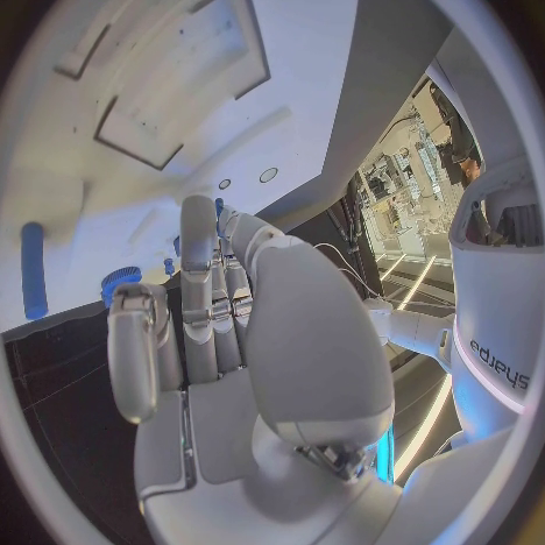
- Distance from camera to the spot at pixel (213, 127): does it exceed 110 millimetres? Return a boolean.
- False
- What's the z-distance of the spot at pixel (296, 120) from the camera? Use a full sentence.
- The spot at pixel (296, 120) lies at roughly 10.3 centimetres from the camera.
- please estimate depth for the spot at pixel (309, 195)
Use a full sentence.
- The camera sees the spot at pixel (309, 195) at a depth of 31.7 centimetres.
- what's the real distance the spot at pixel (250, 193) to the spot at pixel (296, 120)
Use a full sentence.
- From the spot at pixel (250, 193) to the spot at pixel (296, 120) it is 9.1 centimetres.
